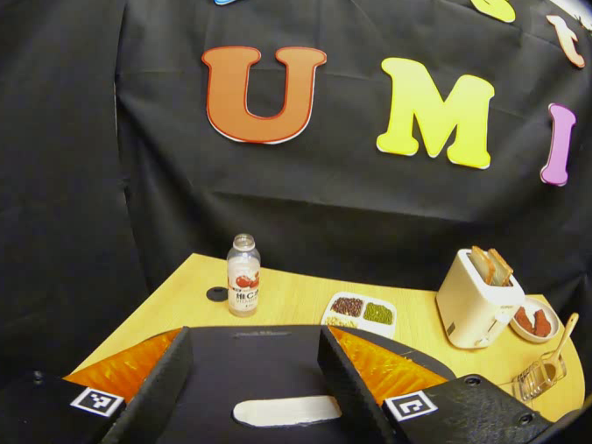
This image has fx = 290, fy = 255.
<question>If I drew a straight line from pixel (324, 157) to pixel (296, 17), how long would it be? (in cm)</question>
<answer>43.6 centimeters</answer>
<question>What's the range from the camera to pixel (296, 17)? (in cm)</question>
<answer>53.2 centimeters</answer>
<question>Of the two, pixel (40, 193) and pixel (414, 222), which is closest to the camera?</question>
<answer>pixel (40, 193)</answer>
